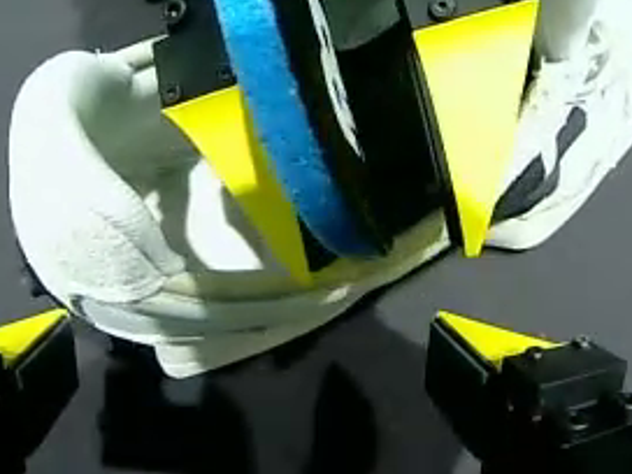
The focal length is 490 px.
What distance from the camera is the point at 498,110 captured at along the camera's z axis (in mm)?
76

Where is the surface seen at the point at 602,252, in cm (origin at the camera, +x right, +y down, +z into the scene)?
(14.2, 1.3, 21.5)

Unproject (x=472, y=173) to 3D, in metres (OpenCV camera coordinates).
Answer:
(0.026, -0.010, 0.078)

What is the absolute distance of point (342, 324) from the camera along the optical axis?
0.626ft

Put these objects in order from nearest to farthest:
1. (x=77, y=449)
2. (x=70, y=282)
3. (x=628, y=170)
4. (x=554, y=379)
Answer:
1. (x=554, y=379)
2. (x=70, y=282)
3. (x=77, y=449)
4. (x=628, y=170)

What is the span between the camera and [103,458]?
16.4 centimetres

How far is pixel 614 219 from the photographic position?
0.220 meters

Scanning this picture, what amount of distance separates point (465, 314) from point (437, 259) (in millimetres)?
27

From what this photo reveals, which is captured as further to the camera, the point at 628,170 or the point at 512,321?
the point at 628,170

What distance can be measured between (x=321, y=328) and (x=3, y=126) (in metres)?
0.169

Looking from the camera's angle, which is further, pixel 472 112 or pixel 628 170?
pixel 628 170

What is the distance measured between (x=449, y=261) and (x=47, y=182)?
162mm

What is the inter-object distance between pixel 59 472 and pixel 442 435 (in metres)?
0.150

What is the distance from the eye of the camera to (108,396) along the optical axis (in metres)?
0.171

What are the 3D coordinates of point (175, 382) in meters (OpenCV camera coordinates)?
(-0.052, 0.057, 0.177)

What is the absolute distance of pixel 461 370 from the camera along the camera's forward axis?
0.301ft

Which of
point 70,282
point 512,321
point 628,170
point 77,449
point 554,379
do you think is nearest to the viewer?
point 554,379

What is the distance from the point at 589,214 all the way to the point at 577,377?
0.178 m

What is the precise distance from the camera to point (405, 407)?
185 mm

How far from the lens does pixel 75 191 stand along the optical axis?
85 mm

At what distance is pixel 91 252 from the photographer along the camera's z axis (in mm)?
91

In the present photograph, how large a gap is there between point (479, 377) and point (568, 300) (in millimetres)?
149

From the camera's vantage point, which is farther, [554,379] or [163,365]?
[163,365]
